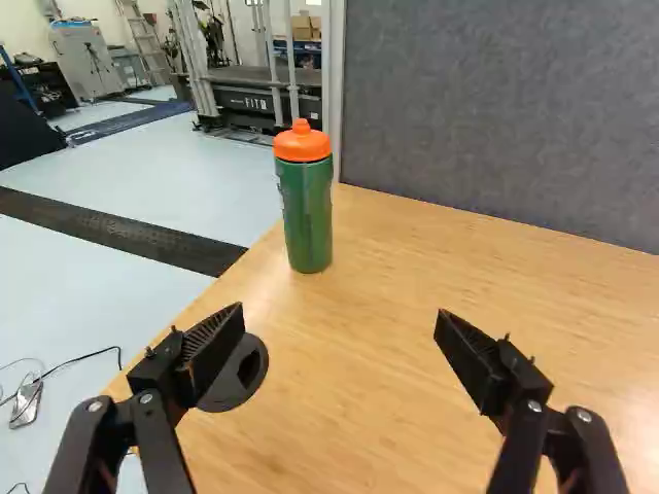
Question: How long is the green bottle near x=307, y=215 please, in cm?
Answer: Approx. 22.3 cm

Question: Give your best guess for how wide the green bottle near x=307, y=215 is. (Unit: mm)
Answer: Approx. 65 mm

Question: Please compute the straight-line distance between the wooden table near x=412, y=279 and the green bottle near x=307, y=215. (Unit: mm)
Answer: Approx. 207 mm

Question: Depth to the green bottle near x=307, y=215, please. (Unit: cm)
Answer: Approx. 33.1 cm

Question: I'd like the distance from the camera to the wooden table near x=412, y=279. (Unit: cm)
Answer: Approx. 41.2 cm

